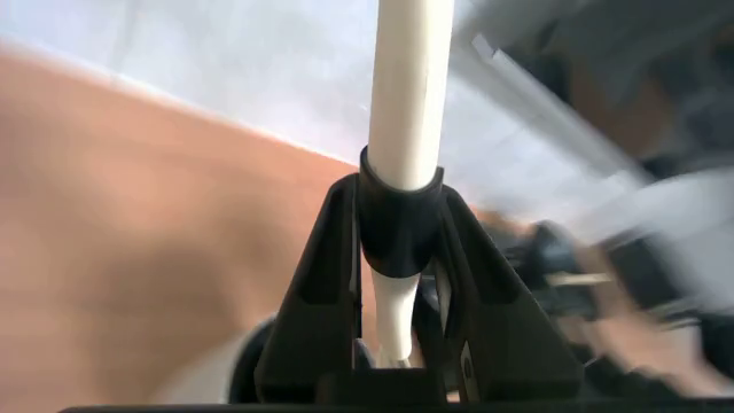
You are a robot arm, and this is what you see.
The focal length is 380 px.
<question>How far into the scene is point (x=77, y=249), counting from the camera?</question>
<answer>The camera is separated from point (x=77, y=249) by 388 mm.</answer>
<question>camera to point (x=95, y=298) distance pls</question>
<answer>From where the picture was taken, point (x=95, y=298) is about 376 mm away.</answer>
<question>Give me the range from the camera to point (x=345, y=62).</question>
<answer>The depth of point (x=345, y=62) is 614 mm.</answer>
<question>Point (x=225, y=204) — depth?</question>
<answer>From the lens, point (x=225, y=204) is about 544 mm away.</answer>
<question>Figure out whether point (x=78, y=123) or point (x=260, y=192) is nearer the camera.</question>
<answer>Looking at point (x=260, y=192) and point (x=78, y=123), the camera sits closer to point (x=78, y=123).</answer>
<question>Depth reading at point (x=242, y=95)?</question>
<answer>The distance between the lens and point (x=242, y=95) is 622 mm.</answer>
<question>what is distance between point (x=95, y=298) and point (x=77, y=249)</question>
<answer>Straight-line distance, point (x=95, y=298) to point (x=77, y=249): 59 mm.</answer>
